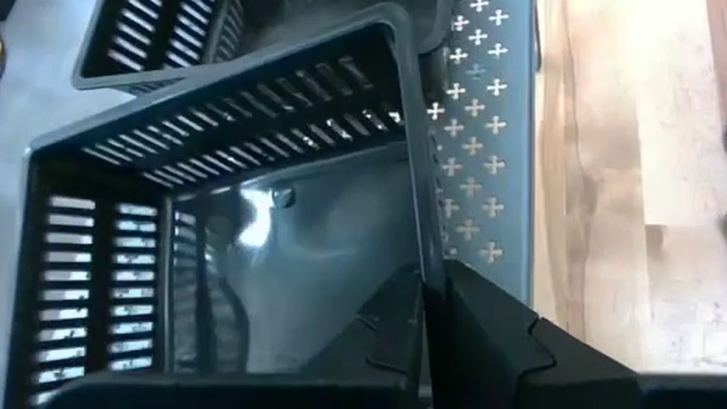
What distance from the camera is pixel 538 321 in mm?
72

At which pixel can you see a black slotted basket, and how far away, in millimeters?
(219, 234), 199 millimeters

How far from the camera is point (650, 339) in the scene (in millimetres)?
240

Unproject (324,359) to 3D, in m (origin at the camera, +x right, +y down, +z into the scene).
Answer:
(-0.005, 0.021, 0.063)

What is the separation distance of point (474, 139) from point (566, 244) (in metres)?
0.141

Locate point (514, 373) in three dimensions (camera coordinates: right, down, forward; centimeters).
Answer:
(2.0, 2.3, 6.0)

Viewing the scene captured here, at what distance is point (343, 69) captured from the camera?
0.439ft

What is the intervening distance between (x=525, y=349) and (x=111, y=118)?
0.505ft

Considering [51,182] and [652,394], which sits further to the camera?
[51,182]

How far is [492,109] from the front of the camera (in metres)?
0.169

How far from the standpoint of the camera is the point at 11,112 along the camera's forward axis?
2.115 metres

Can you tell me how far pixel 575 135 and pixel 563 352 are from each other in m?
0.259

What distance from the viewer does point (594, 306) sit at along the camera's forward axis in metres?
0.255

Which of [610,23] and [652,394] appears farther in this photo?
[610,23]

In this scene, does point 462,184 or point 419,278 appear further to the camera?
point 462,184

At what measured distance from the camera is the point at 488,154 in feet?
0.537

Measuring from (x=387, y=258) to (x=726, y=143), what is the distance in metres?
0.228

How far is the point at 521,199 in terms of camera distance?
156mm
